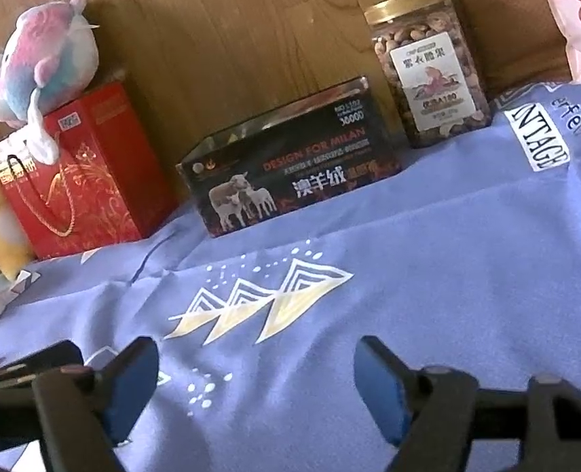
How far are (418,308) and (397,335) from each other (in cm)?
2.2

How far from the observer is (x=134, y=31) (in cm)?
61.6

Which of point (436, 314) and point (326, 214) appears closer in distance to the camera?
point (436, 314)

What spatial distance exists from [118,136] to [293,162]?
10.43 inches

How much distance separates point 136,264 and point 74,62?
0.269 m

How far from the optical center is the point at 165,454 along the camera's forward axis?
0.248 m

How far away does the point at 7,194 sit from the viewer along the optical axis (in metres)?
0.644

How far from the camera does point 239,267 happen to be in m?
0.410

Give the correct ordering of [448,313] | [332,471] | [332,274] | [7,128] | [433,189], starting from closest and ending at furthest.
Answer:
[332,471], [448,313], [332,274], [433,189], [7,128]

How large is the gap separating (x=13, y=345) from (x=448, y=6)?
1.883 feet

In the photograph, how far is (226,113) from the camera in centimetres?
65.1

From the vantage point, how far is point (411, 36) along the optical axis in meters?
0.465

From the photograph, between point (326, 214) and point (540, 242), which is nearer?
point (540, 242)

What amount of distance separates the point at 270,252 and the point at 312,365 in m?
0.156

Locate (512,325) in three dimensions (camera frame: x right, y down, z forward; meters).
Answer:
(0.109, 0.044, 0.227)

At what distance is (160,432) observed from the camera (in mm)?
265

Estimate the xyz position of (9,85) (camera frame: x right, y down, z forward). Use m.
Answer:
(-0.342, -0.185, 0.528)

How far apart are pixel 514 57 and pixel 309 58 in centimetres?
24.8

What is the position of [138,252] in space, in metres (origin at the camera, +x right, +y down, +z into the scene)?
(-0.171, 0.019, 0.552)

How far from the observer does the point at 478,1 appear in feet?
1.632

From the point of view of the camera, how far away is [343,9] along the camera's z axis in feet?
1.816

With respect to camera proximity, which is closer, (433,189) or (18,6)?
(433,189)

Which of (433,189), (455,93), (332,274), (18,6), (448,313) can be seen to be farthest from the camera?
(18,6)
